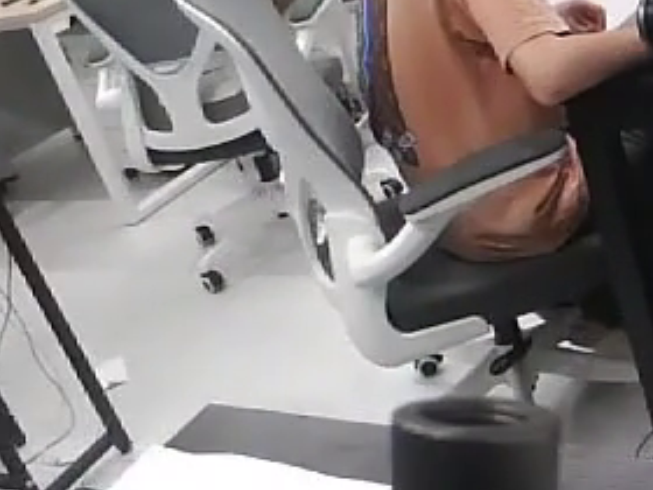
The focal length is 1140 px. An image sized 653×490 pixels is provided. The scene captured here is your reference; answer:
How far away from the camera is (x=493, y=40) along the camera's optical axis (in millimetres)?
1605

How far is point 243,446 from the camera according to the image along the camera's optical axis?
1.017 metres

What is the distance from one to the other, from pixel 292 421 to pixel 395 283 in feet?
2.737

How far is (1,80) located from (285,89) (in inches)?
130.68

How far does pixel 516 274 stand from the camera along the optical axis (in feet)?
5.906

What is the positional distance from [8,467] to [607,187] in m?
1.464

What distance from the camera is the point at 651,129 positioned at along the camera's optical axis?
5.425 feet

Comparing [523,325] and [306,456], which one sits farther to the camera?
[523,325]

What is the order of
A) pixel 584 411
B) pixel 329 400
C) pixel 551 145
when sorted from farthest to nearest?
1. pixel 329 400
2. pixel 584 411
3. pixel 551 145

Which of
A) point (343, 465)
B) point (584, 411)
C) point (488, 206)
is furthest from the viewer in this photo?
point (584, 411)

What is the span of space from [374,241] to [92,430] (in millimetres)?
1174

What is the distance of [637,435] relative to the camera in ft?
6.409

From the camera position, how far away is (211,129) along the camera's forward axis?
295.8 centimetres

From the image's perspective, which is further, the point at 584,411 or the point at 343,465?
the point at 584,411

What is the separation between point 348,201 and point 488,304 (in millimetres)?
277

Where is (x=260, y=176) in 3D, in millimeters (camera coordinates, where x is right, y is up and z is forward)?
(-204, 214, 3656)

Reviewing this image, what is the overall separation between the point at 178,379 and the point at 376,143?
1.083 m

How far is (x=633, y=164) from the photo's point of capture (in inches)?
64.80

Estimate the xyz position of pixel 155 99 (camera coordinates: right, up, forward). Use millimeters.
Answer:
(-429, 369, 3025)

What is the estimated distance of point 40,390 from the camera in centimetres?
294.0

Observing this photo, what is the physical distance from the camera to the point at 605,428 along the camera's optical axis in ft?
6.583

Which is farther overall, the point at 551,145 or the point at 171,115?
the point at 171,115

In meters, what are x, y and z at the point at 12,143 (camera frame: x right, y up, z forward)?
(-1.257, 0.406, 4.904)
